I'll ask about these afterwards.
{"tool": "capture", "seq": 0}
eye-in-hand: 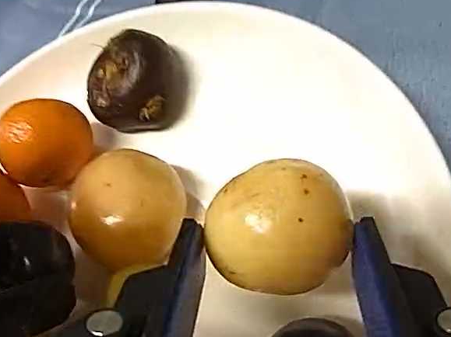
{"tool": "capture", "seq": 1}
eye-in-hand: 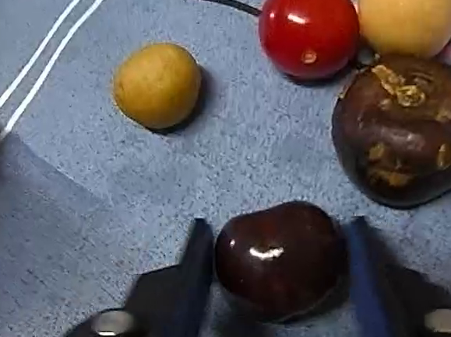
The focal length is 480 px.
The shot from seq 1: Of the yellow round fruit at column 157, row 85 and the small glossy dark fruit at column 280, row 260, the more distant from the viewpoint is the yellow round fruit.
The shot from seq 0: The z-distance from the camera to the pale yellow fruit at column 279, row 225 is 110 mm.
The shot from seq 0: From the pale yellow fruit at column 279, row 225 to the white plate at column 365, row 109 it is 64 mm.
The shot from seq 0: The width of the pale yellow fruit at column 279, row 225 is 37 mm.
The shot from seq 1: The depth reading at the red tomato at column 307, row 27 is 137 mm.
